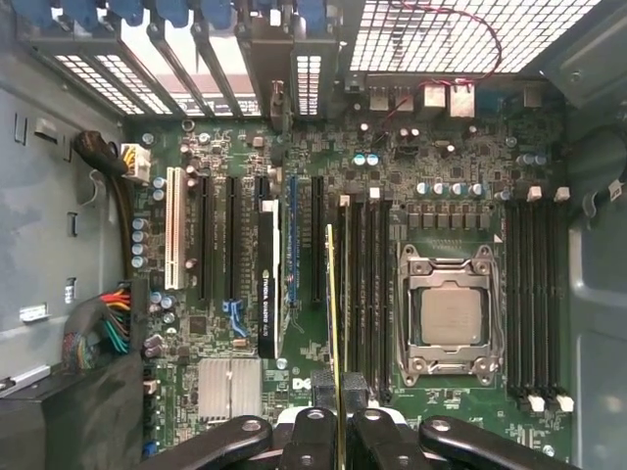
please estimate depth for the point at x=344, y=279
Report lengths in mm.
280 millimetres
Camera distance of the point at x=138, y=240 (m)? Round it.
0.28 metres
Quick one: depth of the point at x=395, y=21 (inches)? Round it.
8 inches
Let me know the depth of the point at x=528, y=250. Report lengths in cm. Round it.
29 centimetres
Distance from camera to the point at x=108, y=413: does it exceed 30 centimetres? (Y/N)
N
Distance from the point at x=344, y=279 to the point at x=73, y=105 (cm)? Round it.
20 centimetres
